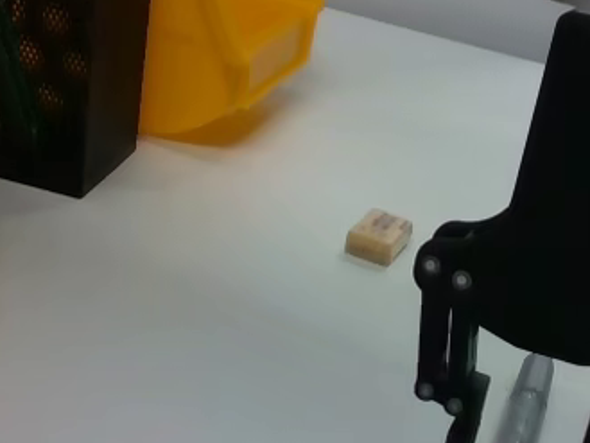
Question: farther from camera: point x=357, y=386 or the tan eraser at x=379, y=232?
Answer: That's the tan eraser at x=379, y=232.

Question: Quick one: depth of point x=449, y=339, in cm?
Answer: Its depth is about 30.1 centimeters.

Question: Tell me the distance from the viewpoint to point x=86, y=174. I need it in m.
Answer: Around 0.507 meters.

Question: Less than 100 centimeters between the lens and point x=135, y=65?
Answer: yes

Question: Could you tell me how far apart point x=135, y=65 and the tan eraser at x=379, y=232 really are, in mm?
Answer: Somewhere around 145 millimeters.

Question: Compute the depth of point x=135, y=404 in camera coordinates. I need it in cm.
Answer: I'd say 37.8 centimeters.

